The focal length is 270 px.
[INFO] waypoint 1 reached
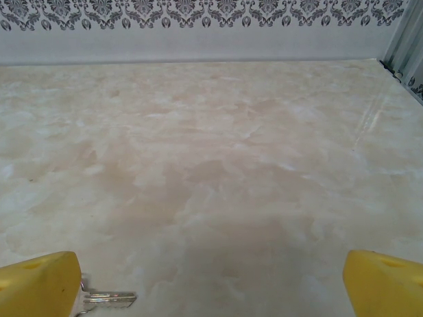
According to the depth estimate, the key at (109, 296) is 6.6 inches from the camera.
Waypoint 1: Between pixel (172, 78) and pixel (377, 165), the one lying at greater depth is pixel (172, 78).
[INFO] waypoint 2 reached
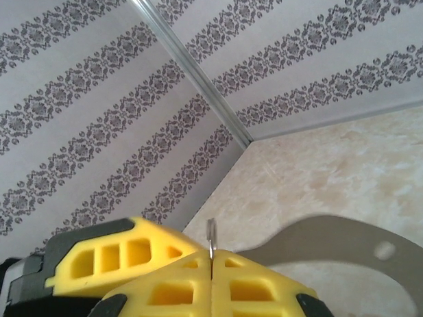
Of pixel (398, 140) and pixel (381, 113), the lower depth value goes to pixel (398, 140).
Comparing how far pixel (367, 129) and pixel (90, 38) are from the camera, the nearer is pixel (367, 129).
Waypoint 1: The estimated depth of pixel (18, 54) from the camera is 16.4 inches.
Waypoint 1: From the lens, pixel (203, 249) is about 7.5 inches away.
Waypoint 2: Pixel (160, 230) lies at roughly 4.4 inches from the camera.
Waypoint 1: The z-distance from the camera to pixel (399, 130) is 11.2 inches.
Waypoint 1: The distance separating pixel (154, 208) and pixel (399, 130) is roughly 10.4 inches.
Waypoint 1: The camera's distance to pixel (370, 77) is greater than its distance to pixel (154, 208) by 6.1 inches.
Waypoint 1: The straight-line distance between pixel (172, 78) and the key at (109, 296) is 11.0 inches.
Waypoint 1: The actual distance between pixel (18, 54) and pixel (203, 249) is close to 17.1 inches.
